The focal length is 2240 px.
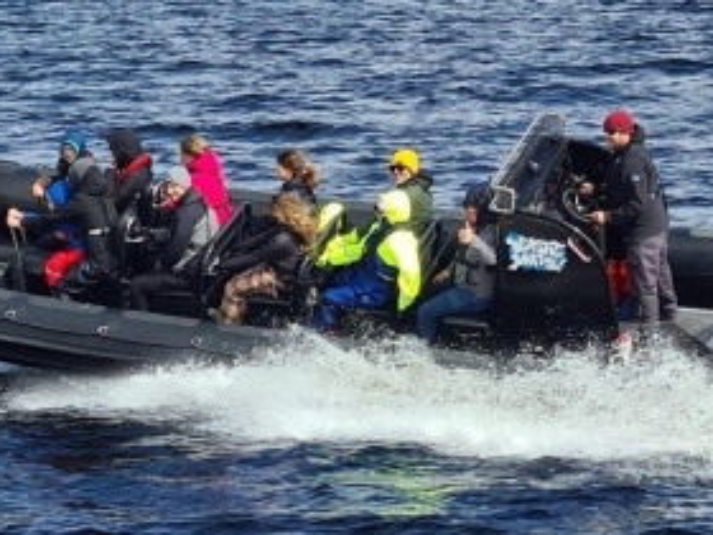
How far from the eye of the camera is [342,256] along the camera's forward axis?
18296 millimetres

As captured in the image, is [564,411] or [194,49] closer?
[564,411]

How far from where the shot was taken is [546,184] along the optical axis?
59.3ft

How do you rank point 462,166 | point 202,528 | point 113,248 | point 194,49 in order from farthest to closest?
point 194,49 > point 462,166 > point 113,248 > point 202,528

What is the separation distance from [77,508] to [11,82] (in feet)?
76.0

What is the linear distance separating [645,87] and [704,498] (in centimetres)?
2182

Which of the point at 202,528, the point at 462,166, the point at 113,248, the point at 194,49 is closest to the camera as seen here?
the point at 202,528

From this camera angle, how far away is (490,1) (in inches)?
2005

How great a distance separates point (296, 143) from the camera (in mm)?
32573

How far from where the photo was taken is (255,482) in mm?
16922

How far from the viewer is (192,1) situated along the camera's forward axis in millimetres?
52258

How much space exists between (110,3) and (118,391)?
33.7 m

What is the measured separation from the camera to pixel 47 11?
50024 mm

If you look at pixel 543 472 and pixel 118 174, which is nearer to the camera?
pixel 543 472

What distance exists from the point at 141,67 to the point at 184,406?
23.0 meters

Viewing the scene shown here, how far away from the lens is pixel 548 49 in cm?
4216

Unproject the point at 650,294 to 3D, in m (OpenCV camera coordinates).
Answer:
(2.30, 0.21, 17.42)

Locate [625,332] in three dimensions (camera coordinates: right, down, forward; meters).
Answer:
(2.08, 0.50, 17.30)

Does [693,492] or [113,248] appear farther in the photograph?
[113,248]

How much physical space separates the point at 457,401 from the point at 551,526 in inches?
84.2

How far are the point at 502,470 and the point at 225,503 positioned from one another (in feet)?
6.85

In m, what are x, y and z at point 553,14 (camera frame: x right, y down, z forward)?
(4.25, -5.45, 47.97)

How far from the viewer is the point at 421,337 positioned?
17840 mm
